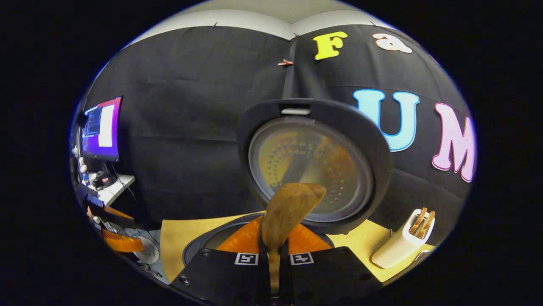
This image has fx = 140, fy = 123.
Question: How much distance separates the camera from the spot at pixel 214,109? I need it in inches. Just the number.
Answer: 29.8

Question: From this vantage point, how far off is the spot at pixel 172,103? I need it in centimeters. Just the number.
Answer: 58.5

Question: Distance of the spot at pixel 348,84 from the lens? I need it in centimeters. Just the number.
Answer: 53.6

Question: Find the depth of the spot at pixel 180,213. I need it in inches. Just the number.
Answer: 32.7

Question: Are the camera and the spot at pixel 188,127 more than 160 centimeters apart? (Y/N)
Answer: N

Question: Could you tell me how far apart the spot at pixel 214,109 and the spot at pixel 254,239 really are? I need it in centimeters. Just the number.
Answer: 86.3

